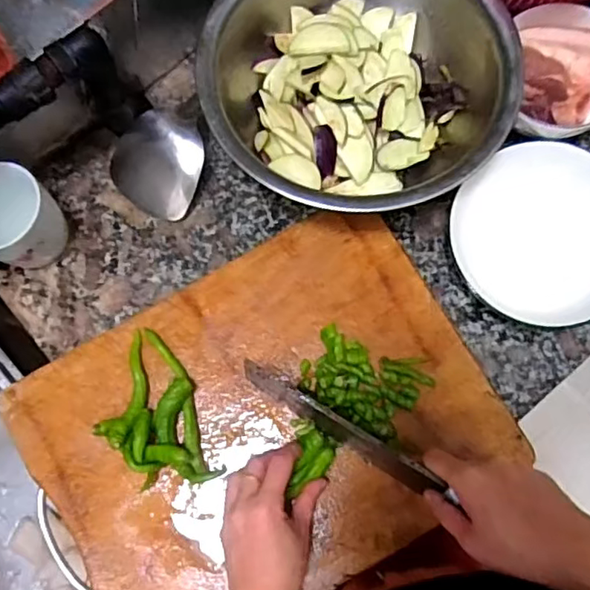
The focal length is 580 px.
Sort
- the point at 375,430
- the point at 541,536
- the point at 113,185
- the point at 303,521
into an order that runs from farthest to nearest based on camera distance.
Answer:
the point at 113,185 > the point at 375,430 > the point at 303,521 > the point at 541,536

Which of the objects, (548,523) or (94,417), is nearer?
(548,523)

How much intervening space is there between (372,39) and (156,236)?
283mm

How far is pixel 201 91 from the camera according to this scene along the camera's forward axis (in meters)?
0.51

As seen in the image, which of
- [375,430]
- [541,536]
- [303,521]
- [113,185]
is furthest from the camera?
[113,185]

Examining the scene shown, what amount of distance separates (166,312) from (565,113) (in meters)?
0.41

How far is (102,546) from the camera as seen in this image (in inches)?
19.21

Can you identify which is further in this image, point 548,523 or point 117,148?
point 117,148

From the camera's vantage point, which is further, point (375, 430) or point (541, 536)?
point (375, 430)

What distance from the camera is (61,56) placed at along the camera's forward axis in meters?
0.47

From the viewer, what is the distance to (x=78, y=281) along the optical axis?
22.14 inches

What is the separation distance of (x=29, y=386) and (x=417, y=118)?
17.13 inches

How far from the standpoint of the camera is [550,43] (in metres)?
0.55

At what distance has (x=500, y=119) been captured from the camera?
1.669 ft

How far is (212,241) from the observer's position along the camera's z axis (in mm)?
571

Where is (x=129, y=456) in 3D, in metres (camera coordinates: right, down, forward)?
(-0.139, 0.136, 0.479)

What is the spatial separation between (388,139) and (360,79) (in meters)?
0.06

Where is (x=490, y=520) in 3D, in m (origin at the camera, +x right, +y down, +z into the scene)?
(0.120, 0.138, 0.351)

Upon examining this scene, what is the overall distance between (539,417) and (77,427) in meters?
1.00

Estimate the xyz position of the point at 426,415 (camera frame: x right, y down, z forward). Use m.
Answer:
(0.117, 0.108, 0.515)

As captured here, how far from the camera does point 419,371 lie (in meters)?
0.52

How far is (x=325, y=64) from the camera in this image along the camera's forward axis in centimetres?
54.8

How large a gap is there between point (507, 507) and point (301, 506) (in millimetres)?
170
